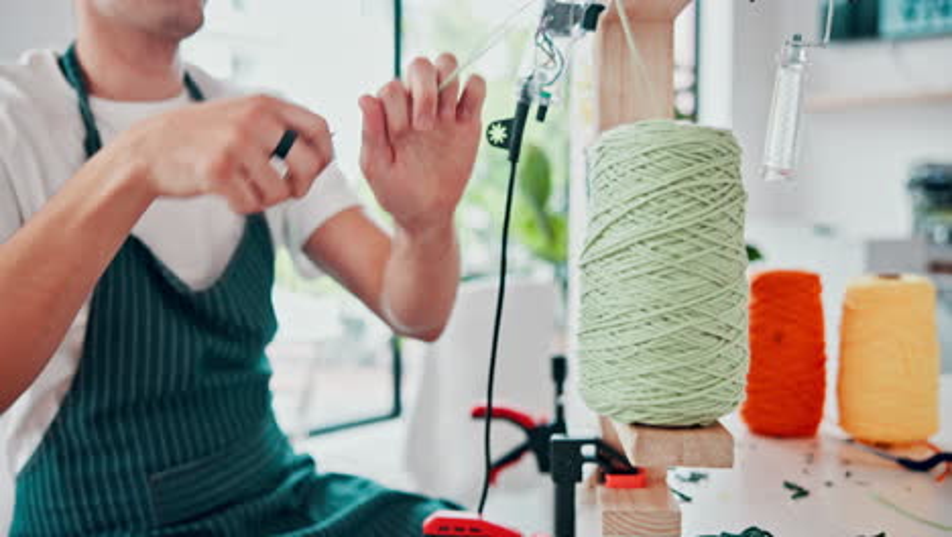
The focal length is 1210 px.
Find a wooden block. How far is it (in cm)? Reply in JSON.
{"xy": [672, 444], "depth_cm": 94.1}
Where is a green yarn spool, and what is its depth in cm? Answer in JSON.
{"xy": [664, 275], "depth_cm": 94.9}
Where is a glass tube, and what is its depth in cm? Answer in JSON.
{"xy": [786, 112], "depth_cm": 105.8}
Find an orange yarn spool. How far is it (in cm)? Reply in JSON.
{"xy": [786, 354], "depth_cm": 138.3}
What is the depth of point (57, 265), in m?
1.066
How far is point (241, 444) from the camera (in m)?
1.343
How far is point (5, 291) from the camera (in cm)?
106.2
